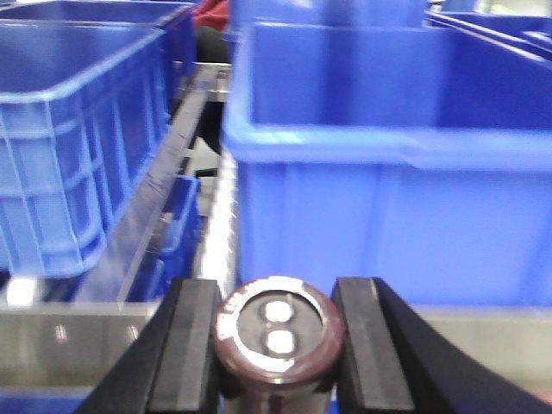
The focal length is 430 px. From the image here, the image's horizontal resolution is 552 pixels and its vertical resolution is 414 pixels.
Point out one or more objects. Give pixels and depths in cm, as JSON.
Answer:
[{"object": "cylindrical capacitor", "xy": [278, 331], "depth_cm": 8.8}, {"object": "blue bin", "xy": [388, 172], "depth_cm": 27.5}]

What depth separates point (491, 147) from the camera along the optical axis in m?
0.267

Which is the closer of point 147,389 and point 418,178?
point 147,389

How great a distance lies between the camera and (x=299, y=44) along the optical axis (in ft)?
2.135

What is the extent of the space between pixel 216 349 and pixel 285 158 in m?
0.185

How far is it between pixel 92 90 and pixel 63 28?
332 millimetres

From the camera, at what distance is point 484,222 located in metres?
0.308

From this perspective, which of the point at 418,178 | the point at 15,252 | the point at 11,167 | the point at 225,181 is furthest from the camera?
the point at 225,181

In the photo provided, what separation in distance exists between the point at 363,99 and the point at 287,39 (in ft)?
0.501

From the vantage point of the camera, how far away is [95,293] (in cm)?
35.7

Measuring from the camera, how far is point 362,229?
305 mm

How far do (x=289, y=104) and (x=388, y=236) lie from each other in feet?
1.386

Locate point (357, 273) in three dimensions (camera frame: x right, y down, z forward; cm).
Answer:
(6.2, 6.3, 32.9)

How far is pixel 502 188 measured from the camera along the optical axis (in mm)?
292

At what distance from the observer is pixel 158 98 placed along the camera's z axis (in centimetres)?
62.1

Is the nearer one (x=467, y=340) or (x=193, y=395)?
(x=193, y=395)

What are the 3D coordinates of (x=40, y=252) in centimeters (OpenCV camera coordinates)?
(-19.5, 4.9, 35.3)

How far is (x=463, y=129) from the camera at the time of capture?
613mm
